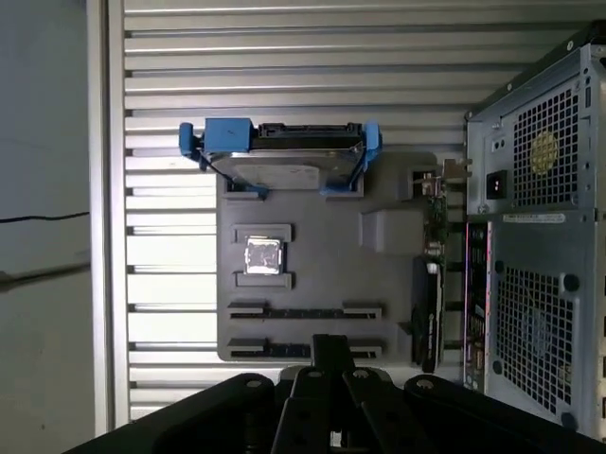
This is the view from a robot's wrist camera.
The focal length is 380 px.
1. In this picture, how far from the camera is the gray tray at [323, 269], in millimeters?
It's 365 mm away.
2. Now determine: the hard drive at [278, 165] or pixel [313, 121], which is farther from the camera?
Looks like pixel [313, 121].
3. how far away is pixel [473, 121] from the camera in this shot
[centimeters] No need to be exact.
Looks like 36 cm.
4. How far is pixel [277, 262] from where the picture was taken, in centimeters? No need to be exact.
Depth: 36 cm.
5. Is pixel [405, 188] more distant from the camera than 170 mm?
yes
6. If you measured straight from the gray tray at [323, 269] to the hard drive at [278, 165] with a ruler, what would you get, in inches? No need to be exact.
My estimate is 6 in.
